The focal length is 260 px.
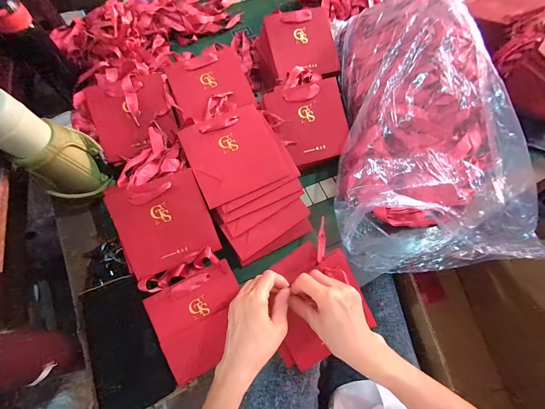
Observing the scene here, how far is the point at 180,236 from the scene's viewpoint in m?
0.419

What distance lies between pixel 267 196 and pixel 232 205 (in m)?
0.059

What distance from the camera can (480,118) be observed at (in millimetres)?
463

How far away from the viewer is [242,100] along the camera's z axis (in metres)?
0.470

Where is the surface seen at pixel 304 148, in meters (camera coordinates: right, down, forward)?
(0.059, -0.103, 0.483)

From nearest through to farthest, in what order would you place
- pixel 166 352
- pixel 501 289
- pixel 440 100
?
pixel 166 352, pixel 440 100, pixel 501 289

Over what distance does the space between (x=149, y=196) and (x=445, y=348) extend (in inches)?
41.46

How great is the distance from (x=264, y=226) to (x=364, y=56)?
1.263ft

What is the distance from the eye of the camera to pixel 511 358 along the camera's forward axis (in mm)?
748

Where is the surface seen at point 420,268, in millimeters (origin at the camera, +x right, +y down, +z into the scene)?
(252, 109, 444)

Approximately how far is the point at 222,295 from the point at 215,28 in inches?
26.61

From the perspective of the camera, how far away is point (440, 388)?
32.0 cm

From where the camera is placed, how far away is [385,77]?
1.482ft

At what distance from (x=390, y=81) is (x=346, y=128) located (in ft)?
0.332

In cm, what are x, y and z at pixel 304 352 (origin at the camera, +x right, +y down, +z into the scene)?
(4.8, 22.7, 39.9)

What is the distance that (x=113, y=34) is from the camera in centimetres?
57.7

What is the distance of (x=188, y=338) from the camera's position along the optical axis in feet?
1.317

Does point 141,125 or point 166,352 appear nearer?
point 166,352

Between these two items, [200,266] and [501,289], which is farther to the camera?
[501,289]

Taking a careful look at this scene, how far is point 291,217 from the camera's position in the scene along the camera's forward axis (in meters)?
0.442

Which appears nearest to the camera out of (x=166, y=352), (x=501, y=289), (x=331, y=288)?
(x=331, y=288)

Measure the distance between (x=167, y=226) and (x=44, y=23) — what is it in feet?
2.355

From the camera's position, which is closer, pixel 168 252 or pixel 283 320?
pixel 283 320
